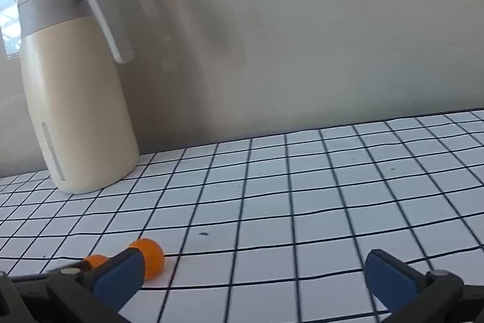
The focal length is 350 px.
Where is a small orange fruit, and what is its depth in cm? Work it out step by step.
Pixel: (152, 253)
Endpoints: (141, 238), (158, 275)
Size in the image = √((158 - 141)² + (275 - 238)²) = 41 px
Real size ≈ 3.1 cm
Depth = focal length · real size / size in the image = 350 · 3.1 / 41 = 26.5 cm
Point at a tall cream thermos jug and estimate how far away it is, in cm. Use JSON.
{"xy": [71, 28], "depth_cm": 35.4}
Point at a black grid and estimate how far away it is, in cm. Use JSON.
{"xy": [265, 226], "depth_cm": 30.2}
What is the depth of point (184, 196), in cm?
37.4
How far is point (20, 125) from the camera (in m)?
0.539
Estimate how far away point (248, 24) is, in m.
0.459
